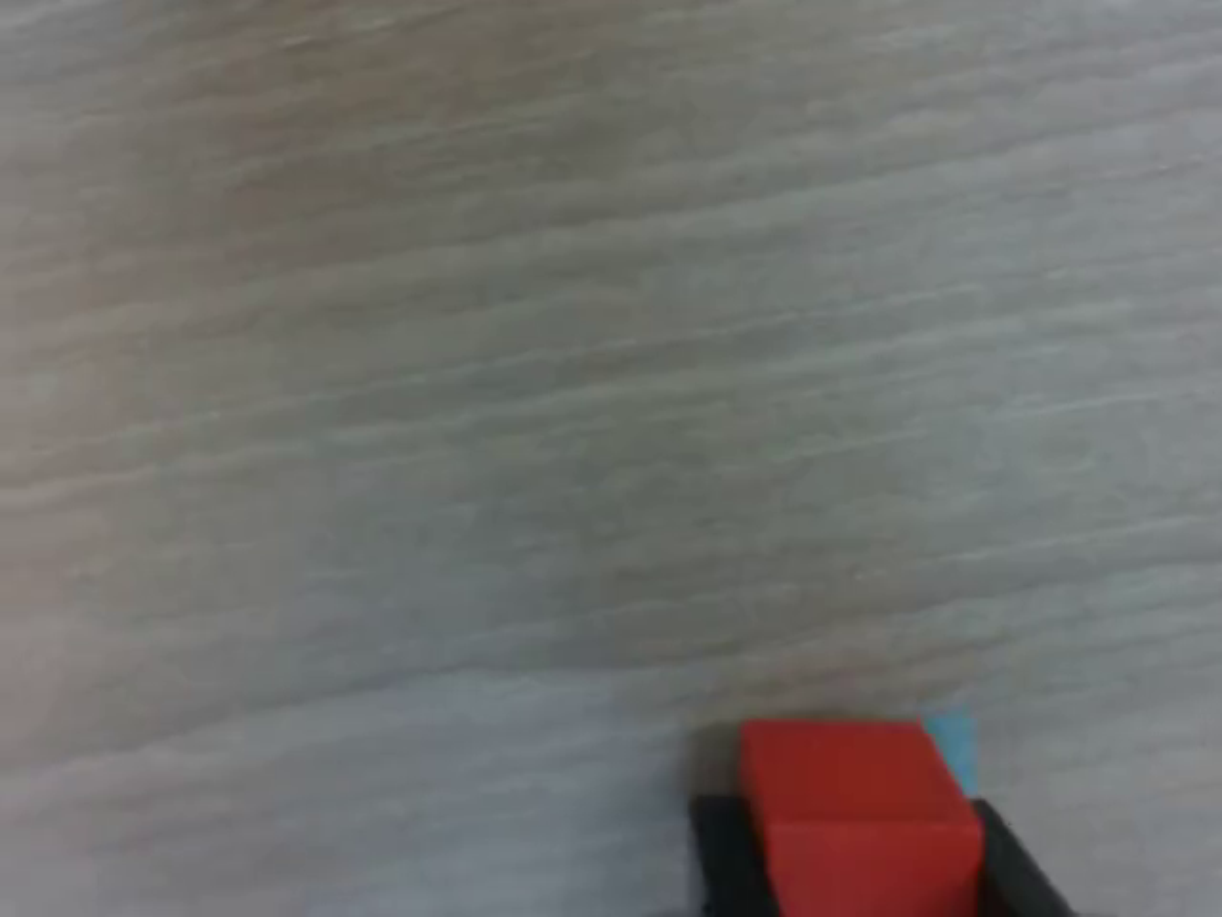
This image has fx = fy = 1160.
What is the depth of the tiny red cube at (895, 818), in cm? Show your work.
Physical size ≈ 2.6 cm
Endpoints: (755, 818), (976, 818)
Apparent size = 976 − 755 = 221 px
Distance from the camera = focal length × physical size ÷ apparent size = 1160 × 2.6 ÷ 221 = 13.6 cm
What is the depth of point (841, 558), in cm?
16.1
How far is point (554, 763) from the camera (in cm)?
17.0
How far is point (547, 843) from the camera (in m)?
0.173
